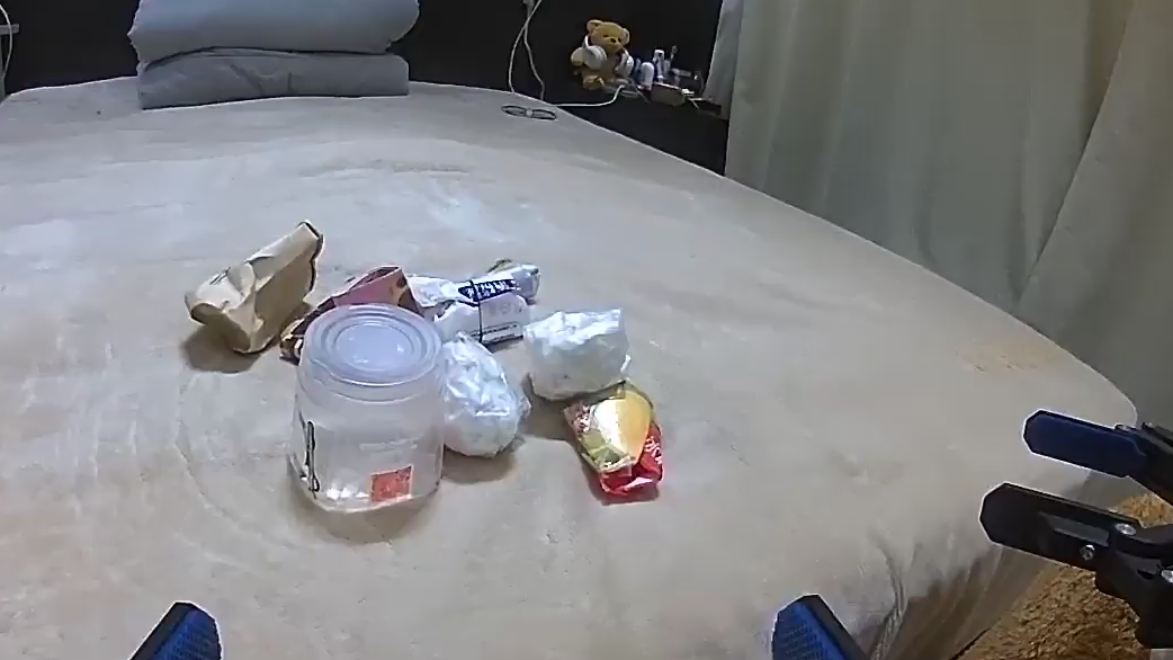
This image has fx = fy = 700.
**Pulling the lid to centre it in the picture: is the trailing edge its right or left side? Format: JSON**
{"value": "left"}

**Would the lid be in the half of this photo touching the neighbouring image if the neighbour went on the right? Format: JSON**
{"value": "no"}

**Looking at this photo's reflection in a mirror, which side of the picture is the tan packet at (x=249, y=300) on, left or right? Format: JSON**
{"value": "right"}

